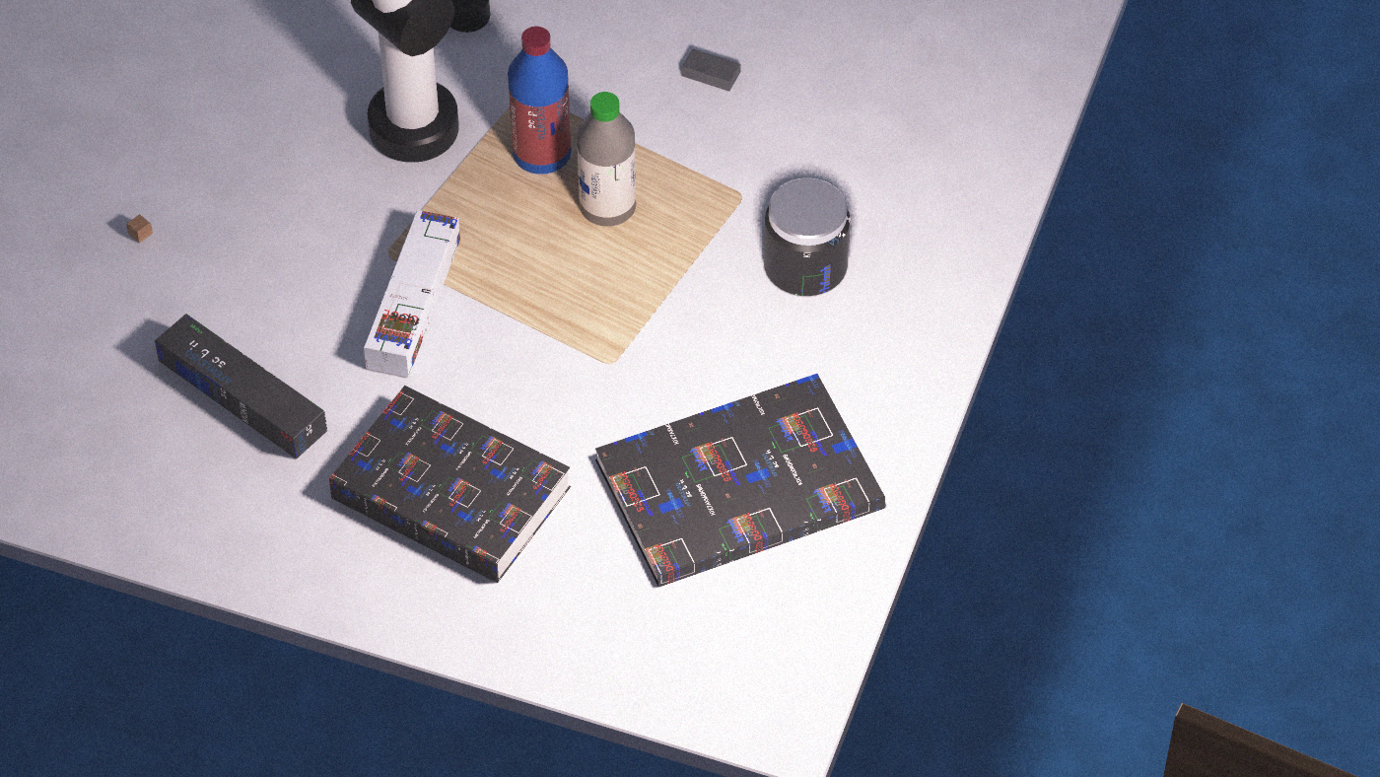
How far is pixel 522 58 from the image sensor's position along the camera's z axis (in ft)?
12.687

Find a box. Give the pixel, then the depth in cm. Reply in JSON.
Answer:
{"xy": [412, 294], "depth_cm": 383.3}

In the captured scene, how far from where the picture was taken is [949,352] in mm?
3837

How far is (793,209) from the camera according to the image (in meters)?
3.824

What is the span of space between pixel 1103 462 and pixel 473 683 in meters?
1.205

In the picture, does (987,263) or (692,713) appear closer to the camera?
(692,713)

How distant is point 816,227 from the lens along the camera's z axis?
3.810 meters

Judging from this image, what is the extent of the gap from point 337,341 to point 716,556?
1.586ft

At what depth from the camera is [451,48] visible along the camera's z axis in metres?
4.089

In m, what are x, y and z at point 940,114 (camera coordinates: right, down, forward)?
(0.273, -0.298, 4.031)

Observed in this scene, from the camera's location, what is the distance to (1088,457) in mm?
4549

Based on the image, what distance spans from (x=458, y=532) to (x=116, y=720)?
83.4cm

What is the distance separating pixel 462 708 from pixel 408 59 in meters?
0.848

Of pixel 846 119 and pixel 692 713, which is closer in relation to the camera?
pixel 692 713

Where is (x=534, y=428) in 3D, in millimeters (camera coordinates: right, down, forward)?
(-158, 41, 3779)

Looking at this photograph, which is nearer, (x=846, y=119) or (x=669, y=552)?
(x=669, y=552)

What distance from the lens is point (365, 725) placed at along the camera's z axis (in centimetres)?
432.0

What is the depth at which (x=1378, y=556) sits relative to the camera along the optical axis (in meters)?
4.460
